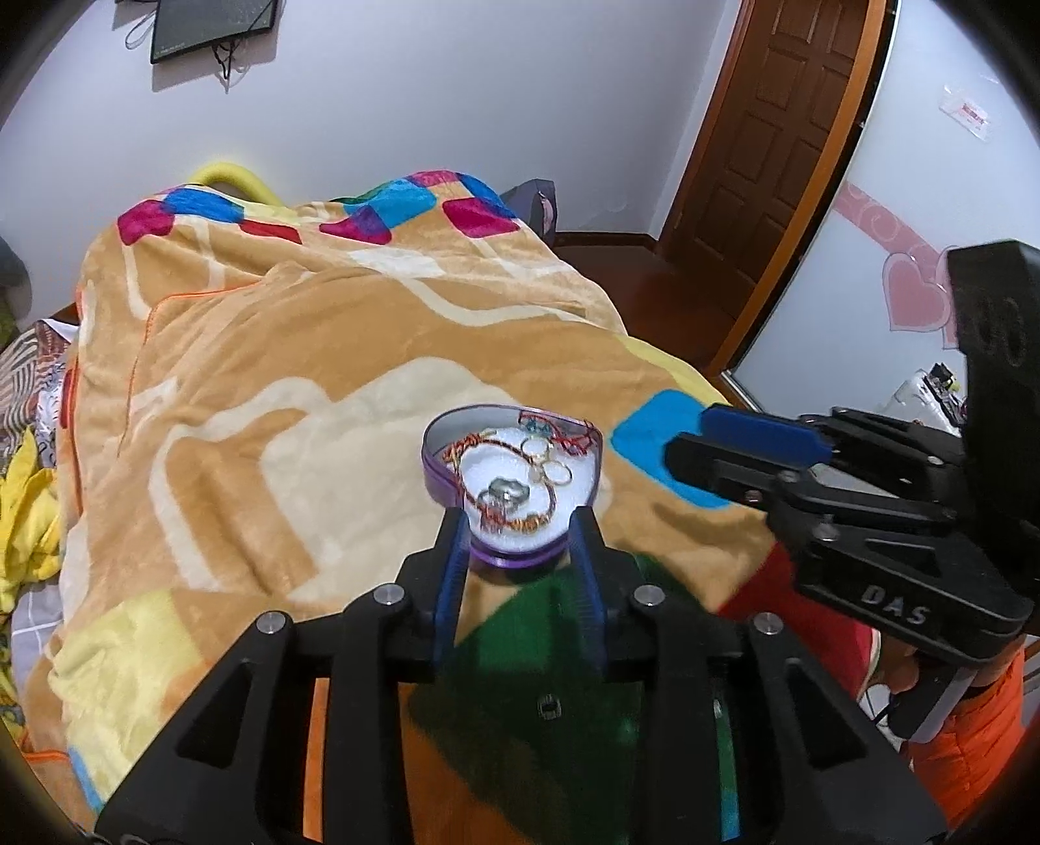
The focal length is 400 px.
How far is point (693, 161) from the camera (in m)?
1.603
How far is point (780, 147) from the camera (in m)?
1.159
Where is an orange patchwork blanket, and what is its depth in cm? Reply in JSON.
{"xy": [325, 364], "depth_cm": 25.3}
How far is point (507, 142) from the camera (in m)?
1.284
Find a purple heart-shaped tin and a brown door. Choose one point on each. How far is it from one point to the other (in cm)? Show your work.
Purple heart-shaped tin: pixel (449, 484), depth ≈ 20.0 cm
Brown door: pixel (774, 130), depth ≈ 114.1 cm
Offset across the image ≈ 174.7 cm
Depth offset = 114.1 - 20.0 = 94.1 cm
Distance = sqrt(offset across the image^2 + depth offset^2) = sqrt(174.7^2 + 94.1^2) = 198.4 cm
